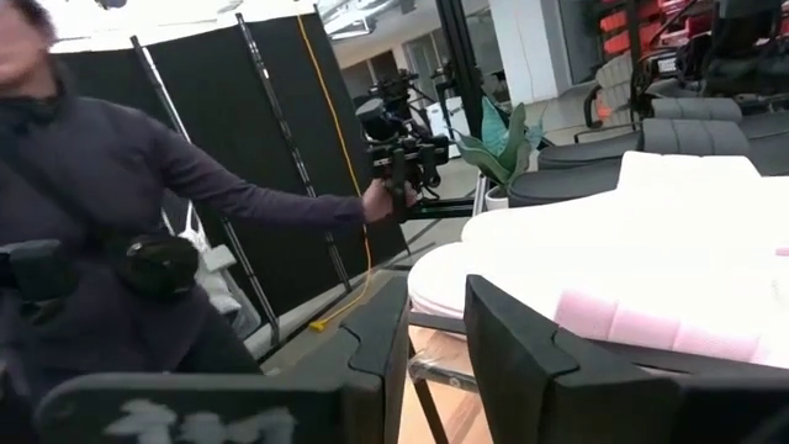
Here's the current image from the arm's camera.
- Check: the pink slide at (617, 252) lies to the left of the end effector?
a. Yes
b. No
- b. No
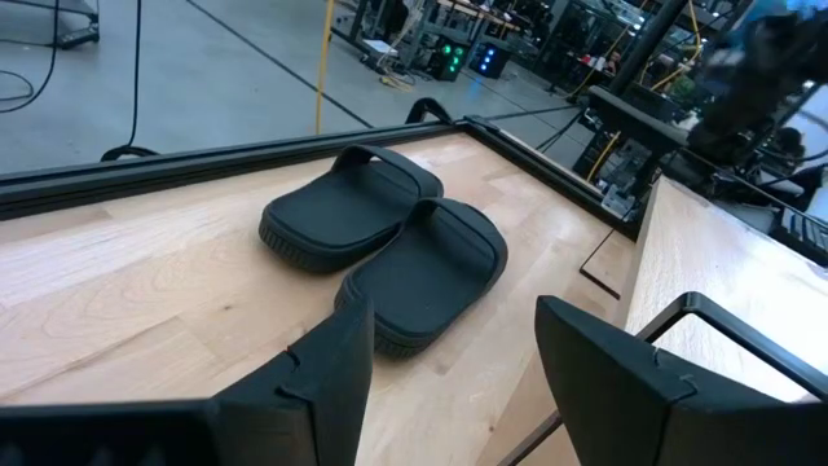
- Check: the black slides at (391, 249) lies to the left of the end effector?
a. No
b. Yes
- b. Yes
